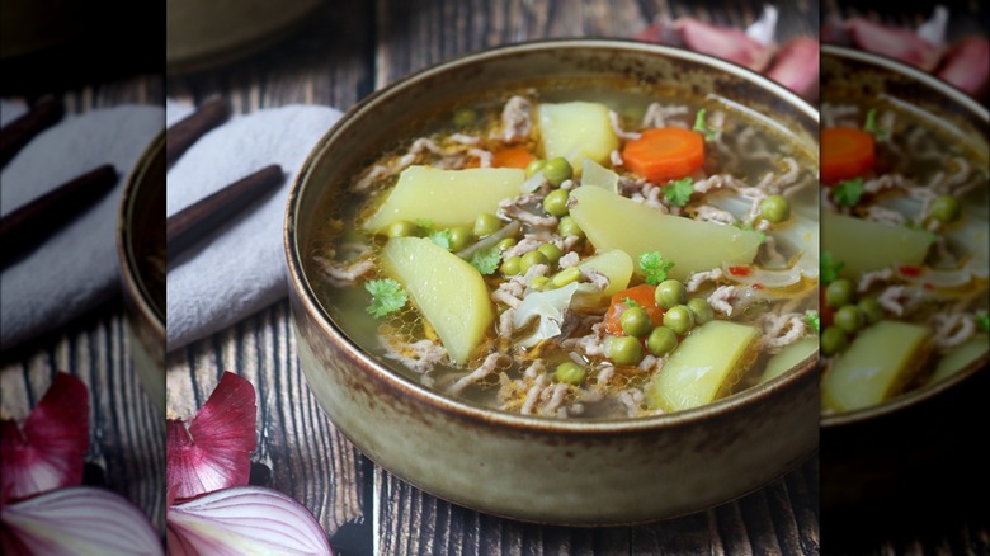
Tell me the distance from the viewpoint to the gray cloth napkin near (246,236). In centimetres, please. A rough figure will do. 53
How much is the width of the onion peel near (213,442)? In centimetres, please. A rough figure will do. 3
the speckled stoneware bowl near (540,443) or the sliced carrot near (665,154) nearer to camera speckled stoneware bowl
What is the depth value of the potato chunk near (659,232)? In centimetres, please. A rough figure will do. 51
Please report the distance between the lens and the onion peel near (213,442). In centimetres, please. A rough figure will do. 50
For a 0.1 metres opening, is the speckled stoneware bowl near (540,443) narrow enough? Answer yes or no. no
